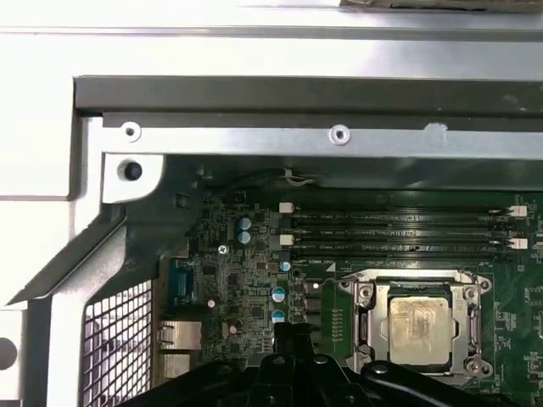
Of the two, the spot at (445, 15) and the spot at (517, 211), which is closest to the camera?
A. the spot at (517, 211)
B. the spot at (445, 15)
A. the spot at (517, 211)
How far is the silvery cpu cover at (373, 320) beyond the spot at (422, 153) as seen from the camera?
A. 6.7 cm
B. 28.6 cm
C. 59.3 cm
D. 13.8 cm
D. 13.8 cm
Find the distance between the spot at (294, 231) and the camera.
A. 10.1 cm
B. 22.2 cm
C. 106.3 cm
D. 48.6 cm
B. 22.2 cm
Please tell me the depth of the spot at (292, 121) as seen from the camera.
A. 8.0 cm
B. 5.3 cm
A. 8.0 cm
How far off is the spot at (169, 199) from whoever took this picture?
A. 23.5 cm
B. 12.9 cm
B. 12.9 cm
